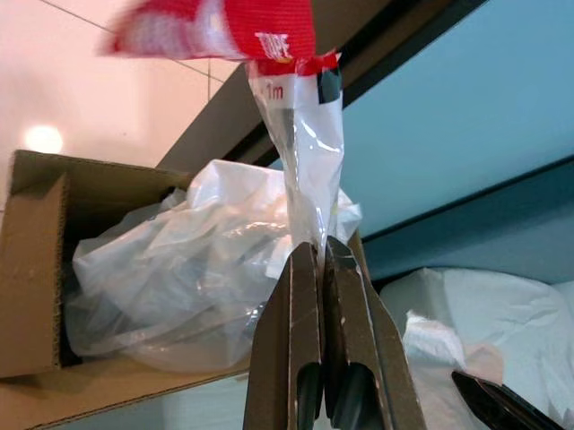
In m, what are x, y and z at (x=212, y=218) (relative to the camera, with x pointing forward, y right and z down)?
(0.386, -0.082, 0.006)

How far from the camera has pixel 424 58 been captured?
352mm

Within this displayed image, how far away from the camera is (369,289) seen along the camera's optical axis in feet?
0.271

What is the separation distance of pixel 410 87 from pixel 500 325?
0.678 meters

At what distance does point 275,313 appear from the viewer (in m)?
0.076

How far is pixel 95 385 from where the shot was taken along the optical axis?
1.144 feet

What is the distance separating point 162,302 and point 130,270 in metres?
0.049

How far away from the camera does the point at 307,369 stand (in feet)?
0.217

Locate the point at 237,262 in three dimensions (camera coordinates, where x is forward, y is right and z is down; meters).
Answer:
(0.383, -0.055, 0.053)

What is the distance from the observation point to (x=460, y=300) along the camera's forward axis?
2.690 feet

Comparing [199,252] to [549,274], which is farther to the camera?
[549,274]

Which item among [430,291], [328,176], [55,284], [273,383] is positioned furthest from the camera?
[430,291]

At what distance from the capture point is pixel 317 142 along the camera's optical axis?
10.3 cm

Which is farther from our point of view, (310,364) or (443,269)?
(443,269)

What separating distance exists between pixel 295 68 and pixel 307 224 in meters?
0.042

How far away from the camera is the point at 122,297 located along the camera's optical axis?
387mm

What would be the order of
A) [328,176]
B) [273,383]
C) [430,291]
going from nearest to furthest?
[273,383] → [328,176] → [430,291]

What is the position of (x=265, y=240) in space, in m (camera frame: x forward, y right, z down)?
(0.379, -0.025, 0.029)

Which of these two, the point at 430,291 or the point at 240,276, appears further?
the point at 430,291

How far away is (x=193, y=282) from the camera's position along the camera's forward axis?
1.277 ft

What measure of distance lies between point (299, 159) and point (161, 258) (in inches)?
12.16

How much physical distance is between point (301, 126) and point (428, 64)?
1.029ft

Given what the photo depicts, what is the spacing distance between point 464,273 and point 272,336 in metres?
0.900
